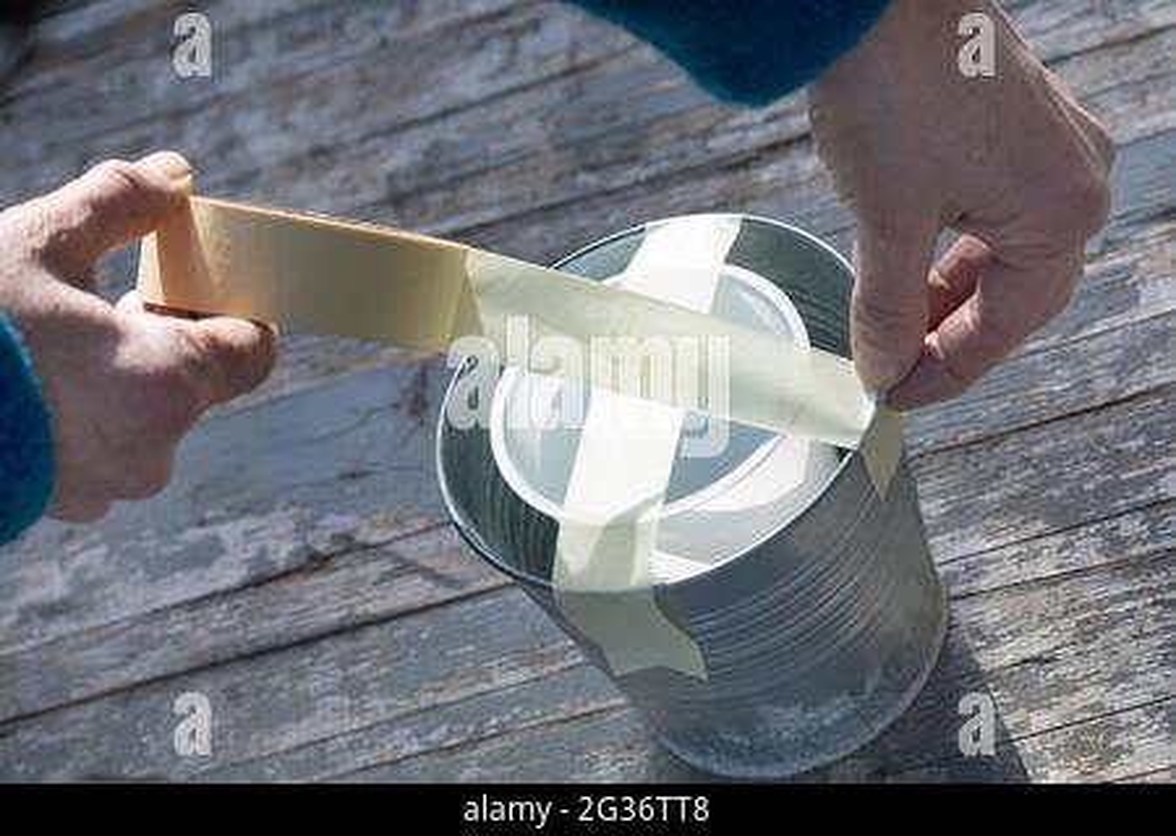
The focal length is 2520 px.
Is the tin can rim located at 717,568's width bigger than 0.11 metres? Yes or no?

Yes.

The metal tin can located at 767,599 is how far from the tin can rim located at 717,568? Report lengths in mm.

36 millimetres.

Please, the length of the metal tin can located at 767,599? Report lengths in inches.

7.7 inches.

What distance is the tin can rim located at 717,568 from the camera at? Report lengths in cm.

76.9 centimetres.

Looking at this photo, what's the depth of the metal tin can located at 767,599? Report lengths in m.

0.798 metres.

